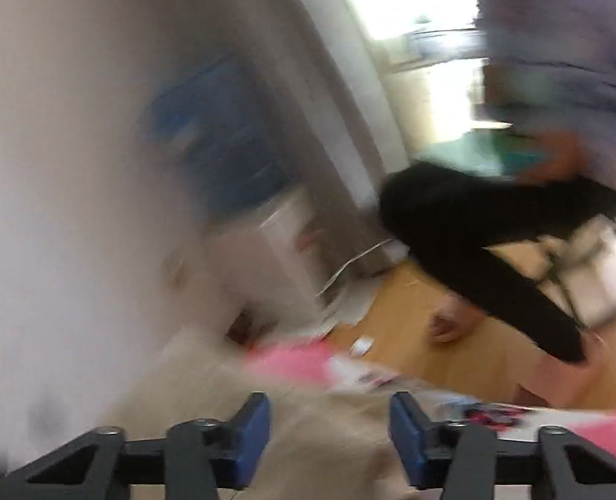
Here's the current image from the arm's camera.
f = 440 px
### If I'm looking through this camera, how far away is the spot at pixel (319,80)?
1075 mm

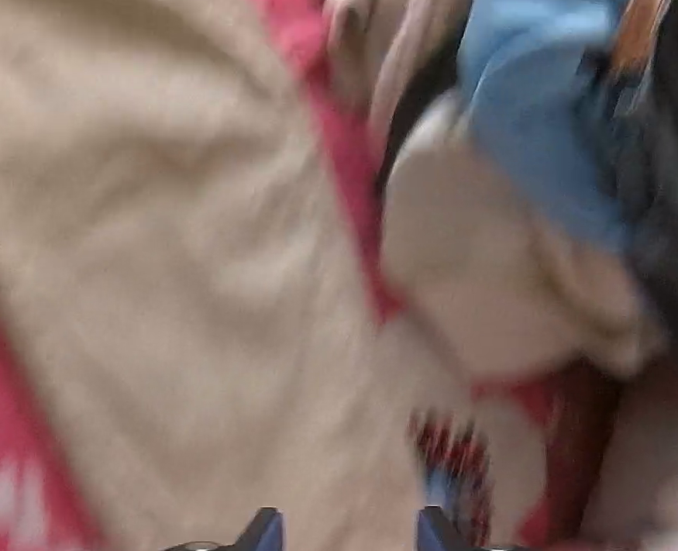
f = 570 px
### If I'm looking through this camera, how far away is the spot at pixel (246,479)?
253 mm

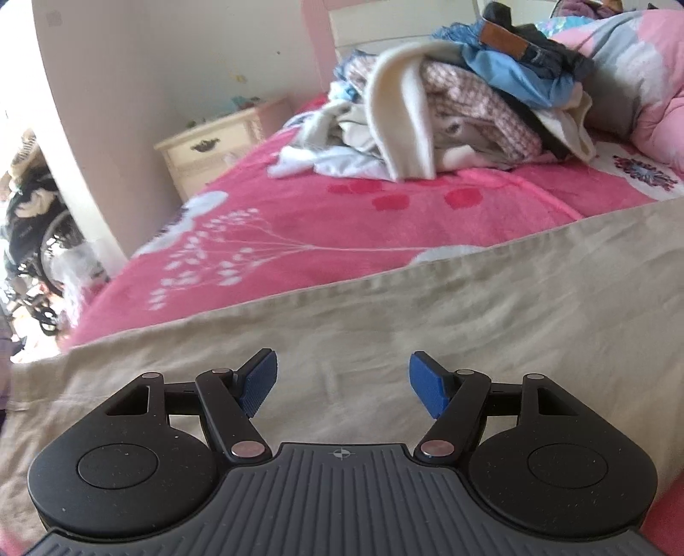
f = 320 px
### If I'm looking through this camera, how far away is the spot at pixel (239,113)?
1042 mm

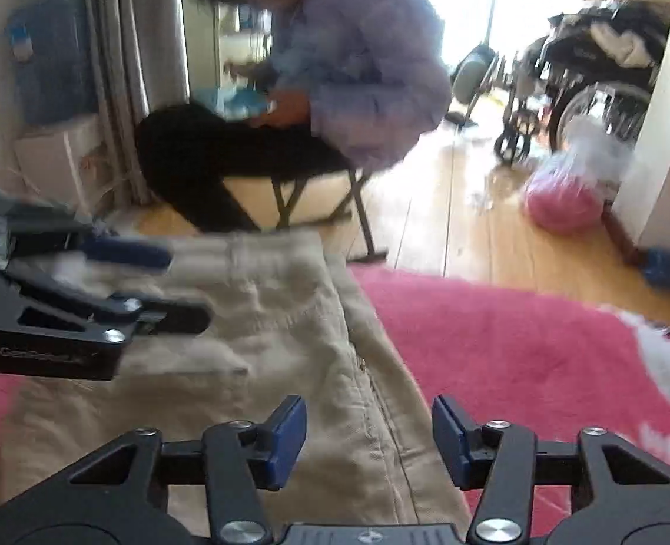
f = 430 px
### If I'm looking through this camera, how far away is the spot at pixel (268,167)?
818 mm

